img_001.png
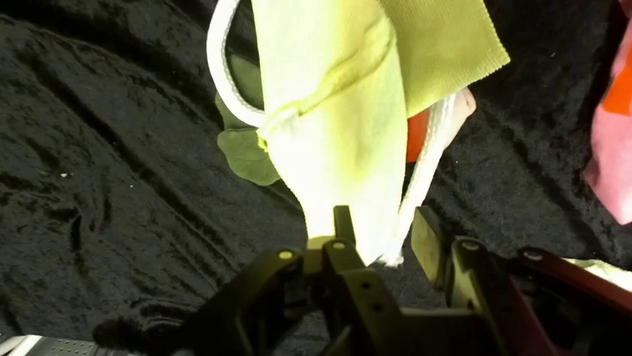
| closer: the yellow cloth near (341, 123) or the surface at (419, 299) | the yellow cloth near (341, 123) |
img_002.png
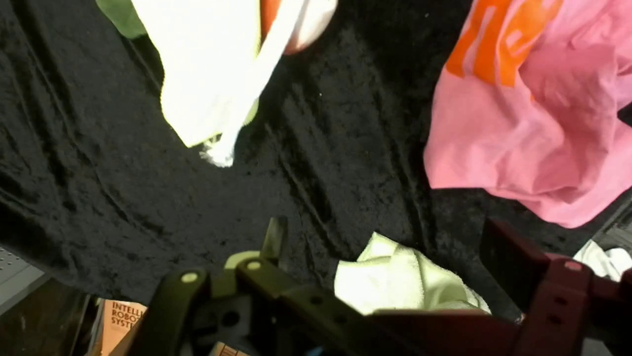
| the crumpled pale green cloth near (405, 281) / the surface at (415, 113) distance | 15.2 centimetres |
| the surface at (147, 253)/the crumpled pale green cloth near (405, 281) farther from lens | the surface at (147, 253) |
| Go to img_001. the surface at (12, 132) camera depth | 35.3 centimetres |
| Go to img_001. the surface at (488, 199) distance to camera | 32.8 centimetres |
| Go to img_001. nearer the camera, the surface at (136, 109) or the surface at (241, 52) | the surface at (241, 52) |
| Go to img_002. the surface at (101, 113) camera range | 35.6 centimetres |
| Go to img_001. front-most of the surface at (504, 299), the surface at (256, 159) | the surface at (504, 299) |
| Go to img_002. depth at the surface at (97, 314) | 161.7 centimetres |
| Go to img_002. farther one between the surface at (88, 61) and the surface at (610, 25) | the surface at (88, 61) |
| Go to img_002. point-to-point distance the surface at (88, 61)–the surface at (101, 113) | 4.9 centimetres |
